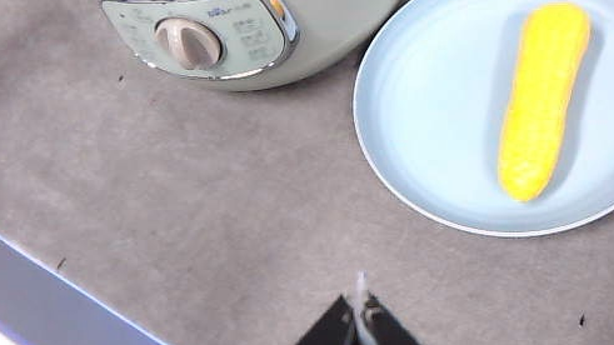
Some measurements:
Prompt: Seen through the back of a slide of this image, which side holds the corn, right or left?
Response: left

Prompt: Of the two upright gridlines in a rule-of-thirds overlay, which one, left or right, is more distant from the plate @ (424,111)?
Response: left

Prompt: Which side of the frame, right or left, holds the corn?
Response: right

